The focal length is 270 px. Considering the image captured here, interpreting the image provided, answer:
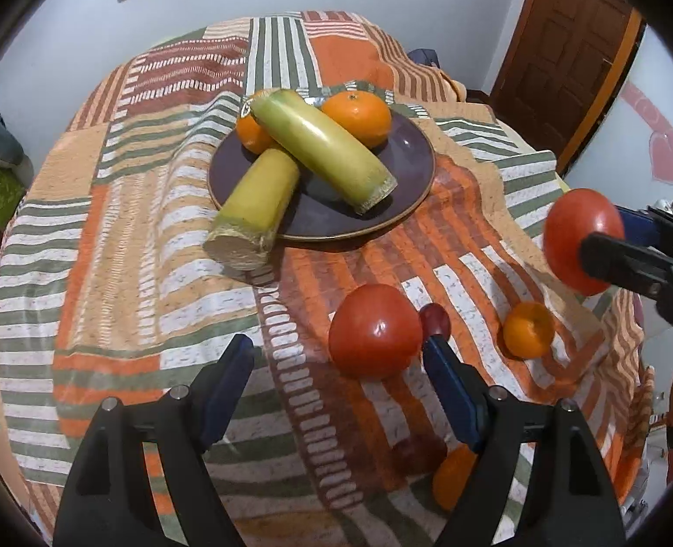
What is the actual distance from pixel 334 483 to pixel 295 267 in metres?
0.13

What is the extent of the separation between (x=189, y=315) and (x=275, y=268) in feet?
0.20

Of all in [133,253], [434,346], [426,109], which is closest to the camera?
[434,346]

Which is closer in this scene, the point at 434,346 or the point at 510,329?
the point at 434,346

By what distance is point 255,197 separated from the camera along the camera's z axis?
0.14 m

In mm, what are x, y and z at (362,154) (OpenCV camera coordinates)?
(17, -78, 163)

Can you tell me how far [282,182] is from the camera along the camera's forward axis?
0.15m

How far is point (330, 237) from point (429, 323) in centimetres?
7.8

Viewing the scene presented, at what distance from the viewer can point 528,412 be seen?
2.31 inches

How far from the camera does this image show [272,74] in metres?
0.29

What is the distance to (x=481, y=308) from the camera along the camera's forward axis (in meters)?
0.15

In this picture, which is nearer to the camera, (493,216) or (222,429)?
(222,429)

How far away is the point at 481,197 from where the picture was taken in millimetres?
189

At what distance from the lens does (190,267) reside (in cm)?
14.9

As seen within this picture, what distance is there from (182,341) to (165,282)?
4.3 centimetres

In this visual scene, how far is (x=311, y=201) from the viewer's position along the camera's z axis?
0.625 feet

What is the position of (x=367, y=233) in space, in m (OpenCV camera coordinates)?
(0.020, -0.025, 0.166)

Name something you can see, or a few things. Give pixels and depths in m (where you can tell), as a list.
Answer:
- striped patchwork cloth (134, 248): 0.178 m
- small orange (529, 329): 0.118 m
- dark purple plate (409, 161): 0.205 m
- small dark red fruit (435, 320): 0.133 m
- wooden door (566, 60)
